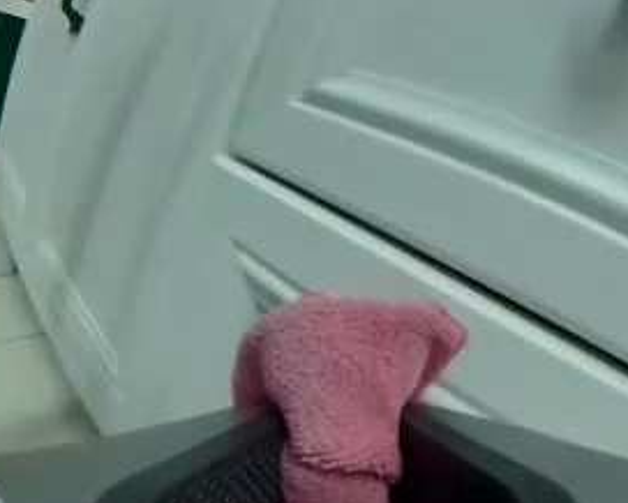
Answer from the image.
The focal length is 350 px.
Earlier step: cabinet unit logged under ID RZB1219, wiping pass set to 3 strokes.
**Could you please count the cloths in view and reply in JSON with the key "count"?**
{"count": 1}

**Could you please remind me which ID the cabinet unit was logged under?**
It was RZB1219.

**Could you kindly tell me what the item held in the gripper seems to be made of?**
It seems to be made of soft, fluffy terry or microfibre fabric.

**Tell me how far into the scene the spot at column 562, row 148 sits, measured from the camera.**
About 8.7 cm.

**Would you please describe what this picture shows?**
A gripper holds a pink cloth up against pale panelled cabinet fronts, with a bit of light tiled floor visible at the left.

